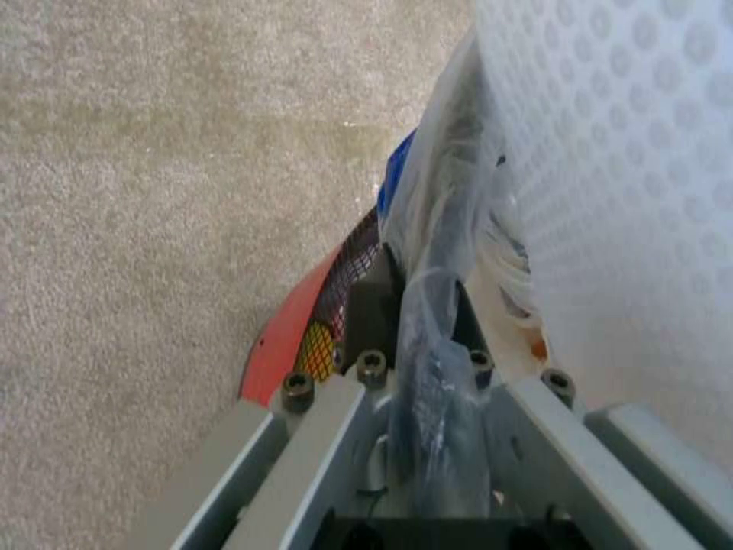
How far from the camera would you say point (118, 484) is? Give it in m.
0.271 meters

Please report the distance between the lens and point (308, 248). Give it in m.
0.421 meters

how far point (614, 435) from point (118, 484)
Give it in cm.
31.6 centimeters

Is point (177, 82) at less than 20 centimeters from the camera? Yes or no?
no

